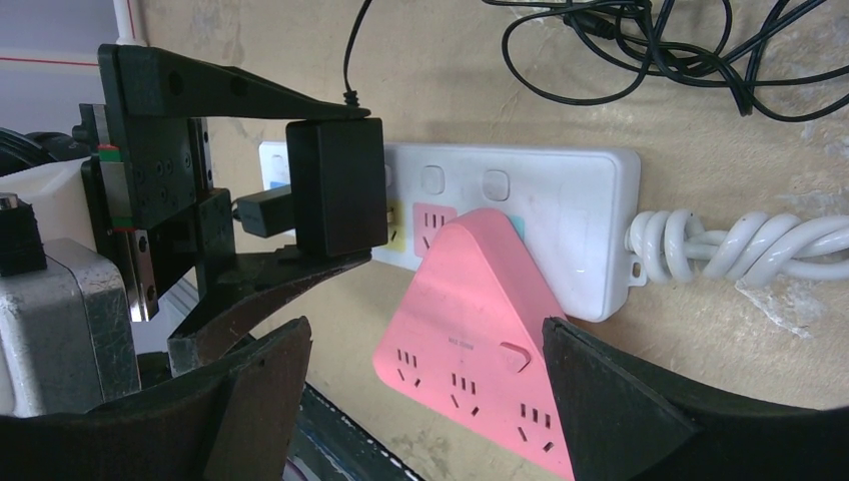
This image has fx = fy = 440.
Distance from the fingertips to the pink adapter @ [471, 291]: 0.061m.
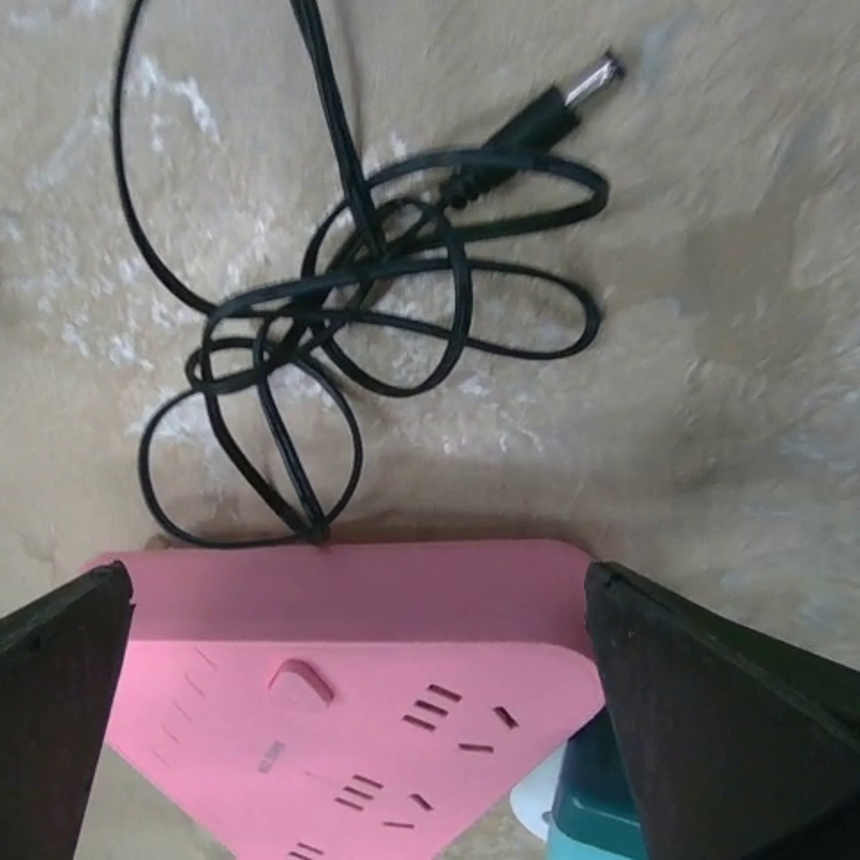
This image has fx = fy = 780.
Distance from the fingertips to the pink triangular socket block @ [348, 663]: 0.024m.
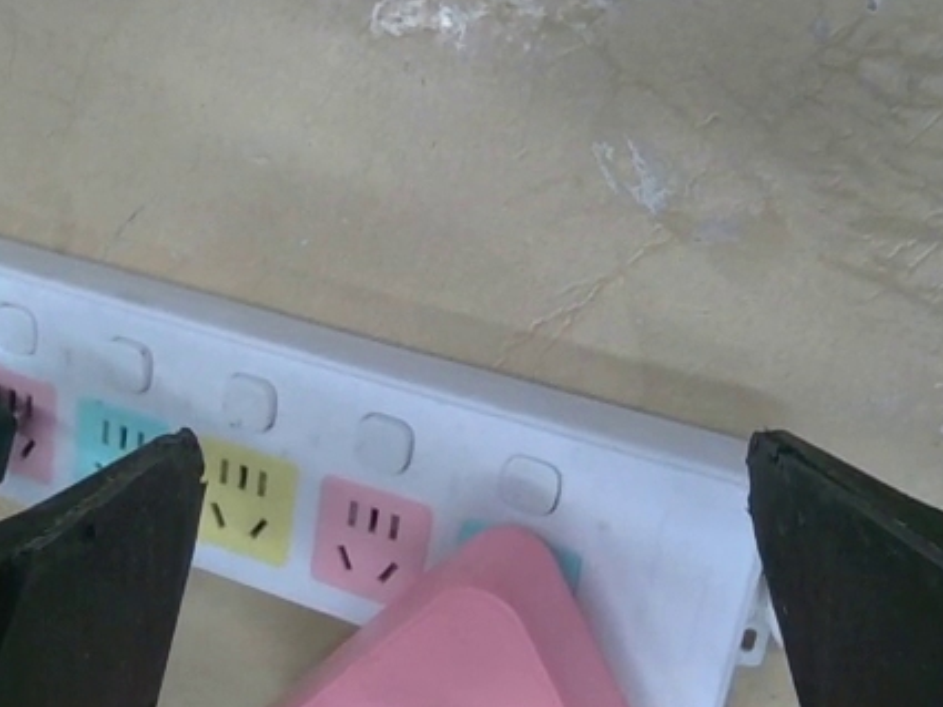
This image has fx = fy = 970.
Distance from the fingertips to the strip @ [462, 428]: 0.108m.
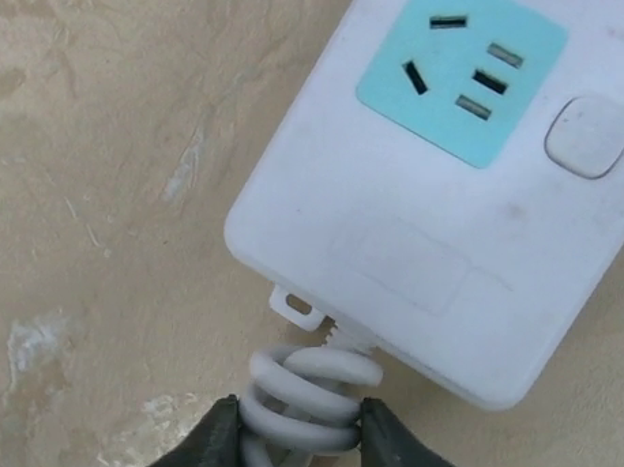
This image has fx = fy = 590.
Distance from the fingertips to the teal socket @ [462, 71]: 0.090m.
